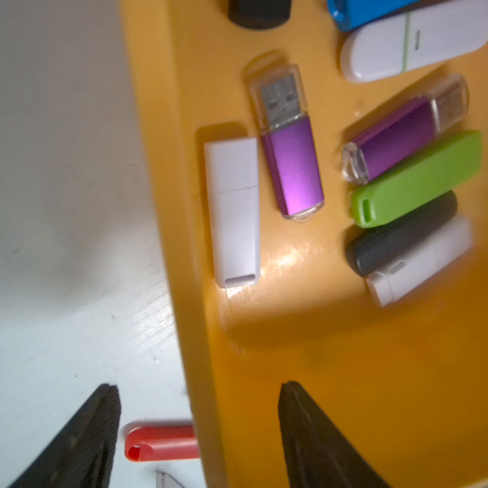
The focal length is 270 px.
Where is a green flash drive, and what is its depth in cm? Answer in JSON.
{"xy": [416, 177], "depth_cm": 11.0}
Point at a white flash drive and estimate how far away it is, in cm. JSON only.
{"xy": [234, 212], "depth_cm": 10.6}
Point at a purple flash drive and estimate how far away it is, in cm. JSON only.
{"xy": [290, 165], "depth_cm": 10.1}
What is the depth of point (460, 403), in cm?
11.4
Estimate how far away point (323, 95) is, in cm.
9.9
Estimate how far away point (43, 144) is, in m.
0.090
